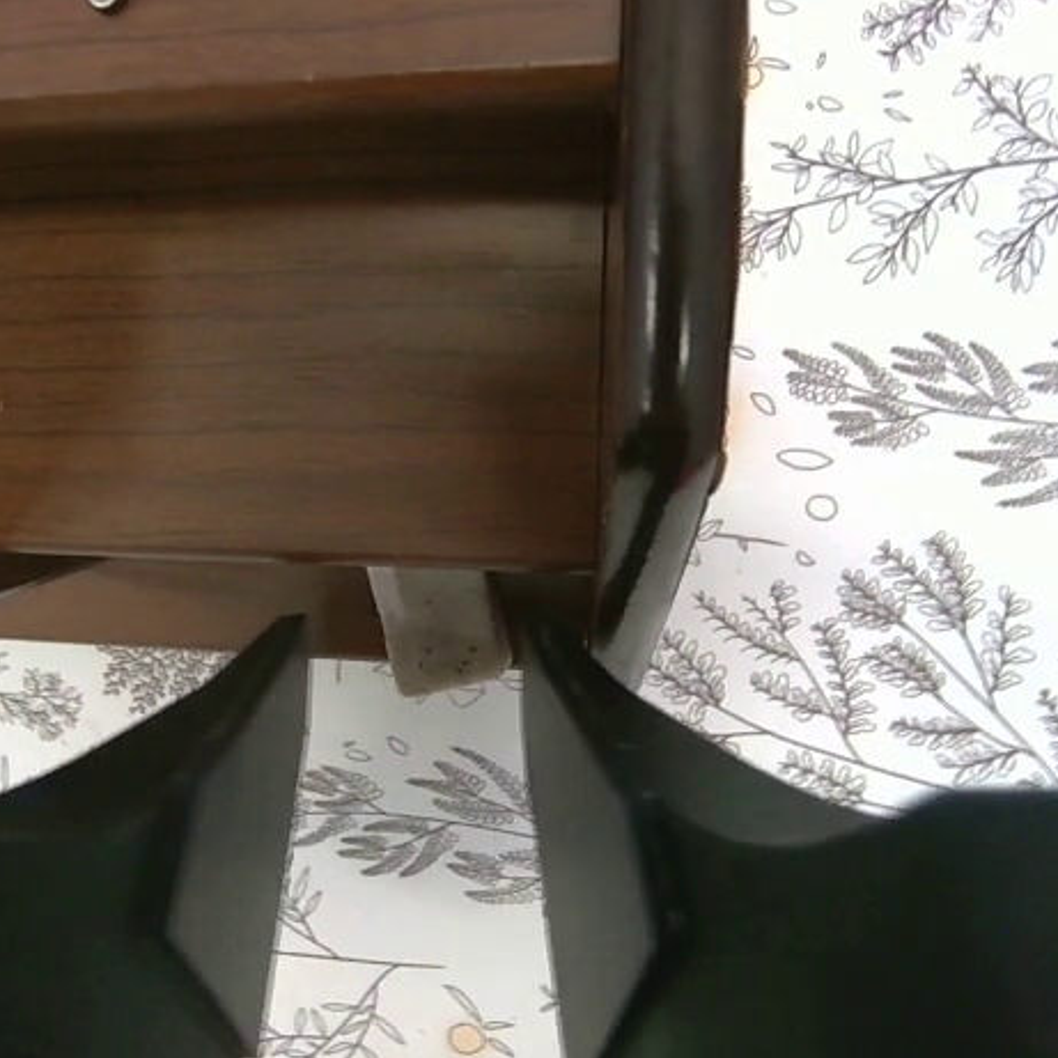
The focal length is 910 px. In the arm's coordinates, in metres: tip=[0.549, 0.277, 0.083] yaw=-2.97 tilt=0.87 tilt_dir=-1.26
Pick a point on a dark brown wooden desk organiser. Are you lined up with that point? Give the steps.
Dark brown wooden desk organiser: at (226, 292)
Going straight down, the gripper lands at: (414, 637)
Gap right in the picture ≈ -0.020 m
Gap up in the picture ≈ 0.050 m
Picture right, in the arm's axes = (cos(yaw), sin(yaw)) = (cos(-2.97), sin(-2.97)) = (-0.985, -0.171)
Picture up, in the arm's axes = (-sin(yaw), cos(yaw)) = (0.171, -0.985)
Move = gap right × picture right + gap up × picture up = -0.020 × (-0.985, -0.171) + 0.050 × (0.171, -0.985) = (0.028, -0.046) m
Target = tip + move = (0.549, 0.277) + (0.028, -0.046) = (0.577, 0.231) m
Distance to move = √(0.028² + (-0.046)²) = 0.054 m
Lined up (within 0.02 m)? 0.054 ≥ 0.02, so no
